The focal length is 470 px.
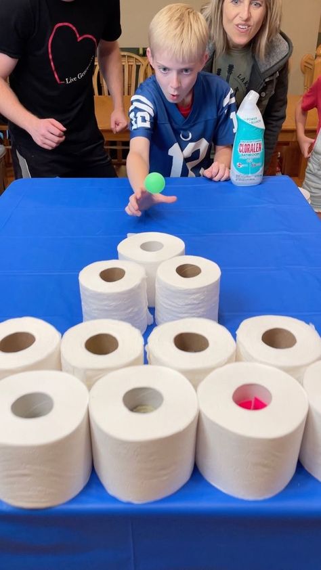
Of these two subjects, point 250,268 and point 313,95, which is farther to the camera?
point 313,95

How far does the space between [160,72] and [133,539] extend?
1229 millimetres

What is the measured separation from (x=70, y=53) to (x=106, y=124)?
3.11 feet

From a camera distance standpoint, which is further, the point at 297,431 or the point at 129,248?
the point at 129,248

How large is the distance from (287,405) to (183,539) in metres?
0.22

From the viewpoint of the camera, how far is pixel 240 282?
1031 mm

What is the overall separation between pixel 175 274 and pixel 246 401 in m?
0.29

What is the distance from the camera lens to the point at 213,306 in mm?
849

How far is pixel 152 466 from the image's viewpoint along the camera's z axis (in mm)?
544

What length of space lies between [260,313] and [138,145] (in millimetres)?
787

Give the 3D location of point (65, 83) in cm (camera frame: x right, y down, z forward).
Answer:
(-34, -71, 168)

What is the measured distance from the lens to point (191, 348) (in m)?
0.72

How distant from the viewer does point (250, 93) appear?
1.39 metres

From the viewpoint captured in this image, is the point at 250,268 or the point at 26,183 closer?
the point at 250,268

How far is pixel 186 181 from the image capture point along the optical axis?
1539mm

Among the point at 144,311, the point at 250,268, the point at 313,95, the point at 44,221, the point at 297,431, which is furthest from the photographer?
the point at 313,95

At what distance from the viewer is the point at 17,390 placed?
0.58 m

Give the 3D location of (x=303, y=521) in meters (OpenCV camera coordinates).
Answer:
(0.17, 0.28, 0.57)

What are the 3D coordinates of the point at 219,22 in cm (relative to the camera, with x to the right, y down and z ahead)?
(20, -89, 159)

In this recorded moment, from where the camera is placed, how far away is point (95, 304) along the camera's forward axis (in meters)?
0.80

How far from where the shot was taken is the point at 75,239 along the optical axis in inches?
47.6

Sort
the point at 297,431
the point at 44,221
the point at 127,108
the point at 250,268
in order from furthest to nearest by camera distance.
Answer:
the point at 127,108 > the point at 44,221 > the point at 250,268 > the point at 297,431

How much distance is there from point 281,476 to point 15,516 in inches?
12.7
